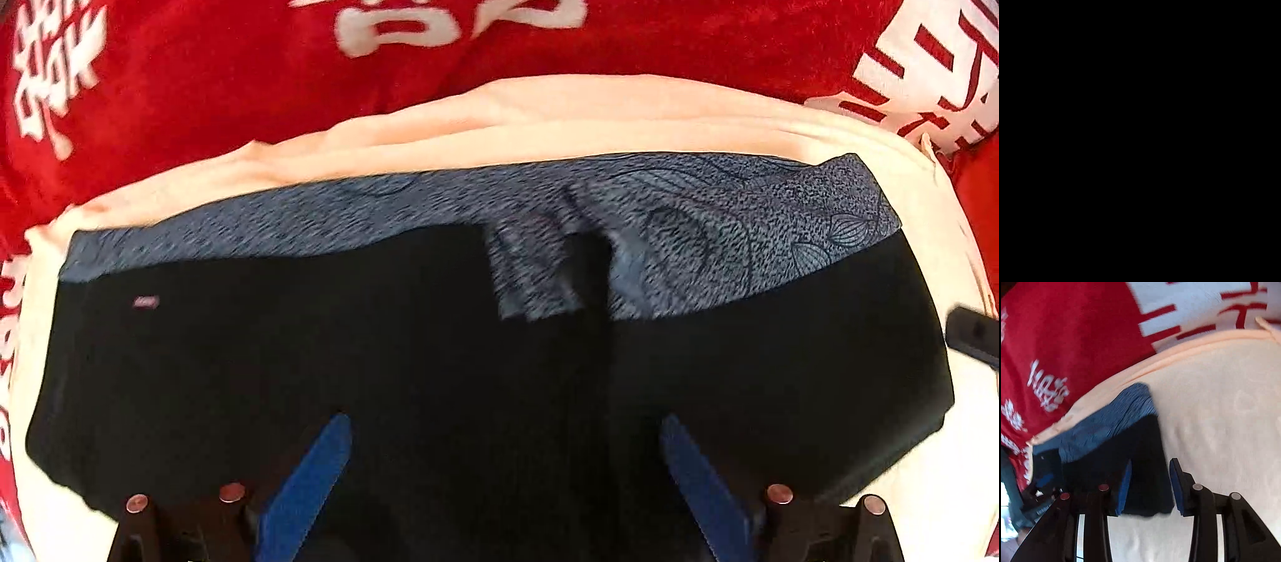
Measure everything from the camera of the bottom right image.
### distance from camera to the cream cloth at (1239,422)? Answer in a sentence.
The cream cloth at (1239,422) is at a depth of 14.9 centimetres.

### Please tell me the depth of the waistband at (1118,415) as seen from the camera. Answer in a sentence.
The waistband at (1118,415) is at a depth of 24.2 centimetres.

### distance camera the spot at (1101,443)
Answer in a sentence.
The spot at (1101,443) lies at roughly 24.9 centimetres from the camera.

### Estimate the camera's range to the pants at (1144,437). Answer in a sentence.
The z-distance from the camera to the pants at (1144,437) is 20.9 centimetres.

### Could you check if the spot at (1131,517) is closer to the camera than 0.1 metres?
no

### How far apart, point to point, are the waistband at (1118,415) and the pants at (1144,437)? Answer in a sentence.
The distance from the waistband at (1118,415) to the pants at (1144,437) is 6.7 centimetres.

